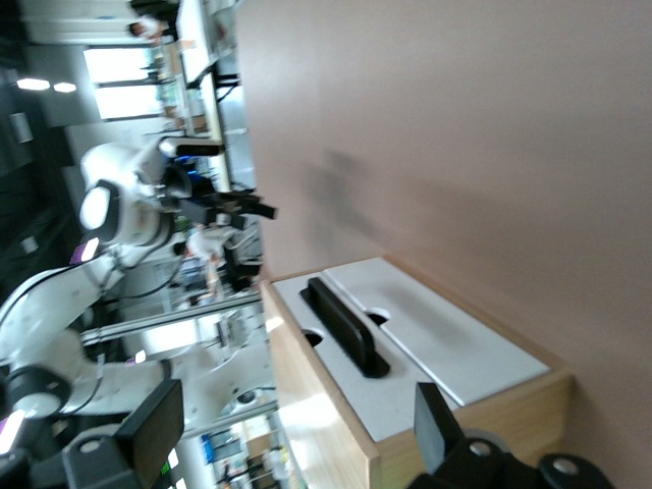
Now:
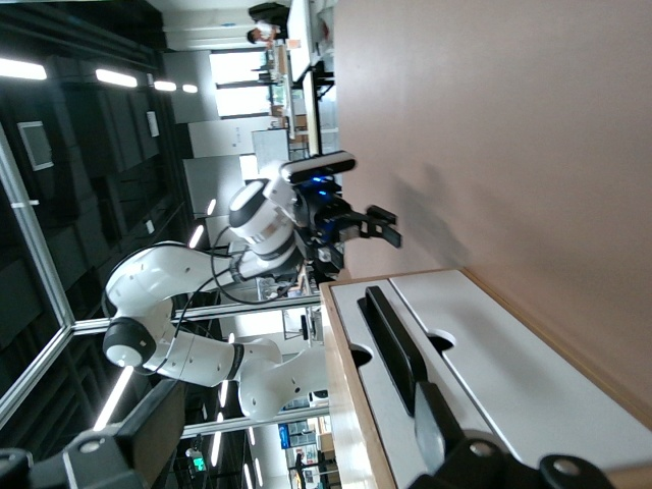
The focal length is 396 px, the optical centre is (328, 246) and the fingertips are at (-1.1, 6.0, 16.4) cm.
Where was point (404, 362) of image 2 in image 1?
[355, 335]
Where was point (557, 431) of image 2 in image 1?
[474, 369]
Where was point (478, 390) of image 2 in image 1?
[414, 350]
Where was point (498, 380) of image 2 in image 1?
[427, 340]
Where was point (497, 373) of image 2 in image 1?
[426, 335]
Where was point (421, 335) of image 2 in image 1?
[361, 314]
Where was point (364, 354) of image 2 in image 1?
[315, 336]
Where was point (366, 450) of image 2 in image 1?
[335, 408]
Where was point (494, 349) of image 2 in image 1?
[421, 317]
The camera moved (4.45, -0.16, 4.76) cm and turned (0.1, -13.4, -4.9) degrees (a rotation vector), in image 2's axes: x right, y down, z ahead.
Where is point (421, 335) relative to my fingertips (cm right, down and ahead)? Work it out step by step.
Same point in image 1: (361, 314)
Lens distortion: small
Without the rotation = (361, 314) rotated by (-0.1, 13.4, 4.9) degrees = (451, 325)
Shift in x = 451 - 421 = 30 px
Pixels from centre = 451 - 328 = 123 px
Depth = (focal length * move right - pixels from centre * move ahead) / shift = (396 * 4.45 - 123 * 4.76) / 30 = (1762.2 - 585.48) / 30 = 1176.72 / 30 = 39.2 cm
Right of the camera = (x - centre x) * depth / focal length = (421 - 328) * 39.2 / 396 = 9.2 cm
Down from the camera = (y - centre y) * depth / focal length = (335 - 246) * 39.2 / 396 = 8.8 cm
Offset = (right, down, depth) - fingertips = (9.2, 8.8, 39.2) - (-1.1, 6.0, 16.4) = (10.3, 2.8, 22.8) cm
Between the fingers? no
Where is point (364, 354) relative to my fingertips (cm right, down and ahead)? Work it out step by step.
Same point in image 1: (315, 336)
Lens distortion: small
Without the rotation = (315, 336) rotated by (-0.1, 13.4, 4.9) degrees = (401, 341)
Shift in x = 401 - 364 = 37 px
Pixels from centre = 401 - 328 = 73 px
Depth = (focal length * move right - pixels from centre * move ahead) / shift = (396 * 4.45 - 73 * 4.76) / 37 = (1762.2 - 347.48) / 37 = 1414.72 / 37 = 38.2 cm
Right of the camera = (x - centre x) * depth / focal length = (364 - 328) * 38.2 / 396 = 3.5 cm
Down from the camera = (y - centre y) * depth / focal length = (354 - 246) * 38.2 / 396 = 10.4 cm
Offset = (right, down, depth) - fingertips = (3.5, 10.4, 38.2) - (-1.1, 6.0, 16.4) = (4.6, 4.4, 21.8) cm
Between the fingers? no
